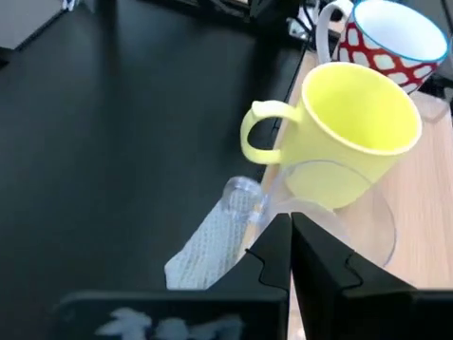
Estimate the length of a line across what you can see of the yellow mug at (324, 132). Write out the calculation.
Real size ≈ 9.6 cm
Edges: (290, 165), (384, 76)
Size in the image = √((384 − 290)² + (165 − 76)²) = 129 px
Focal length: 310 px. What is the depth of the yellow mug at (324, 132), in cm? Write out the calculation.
Distance from the camera = focal length × real size ÷ size in the image = 310 × 9.6 ÷ 129 = 23.1 cm
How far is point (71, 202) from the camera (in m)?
0.361
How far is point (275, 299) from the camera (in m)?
0.035
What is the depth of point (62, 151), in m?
0.394
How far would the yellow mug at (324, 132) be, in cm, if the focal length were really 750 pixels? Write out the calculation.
Distance from the camera = focal length × real size ÷ size in the image = 750 × 9.6 ÷ 129 = 55.8 cm
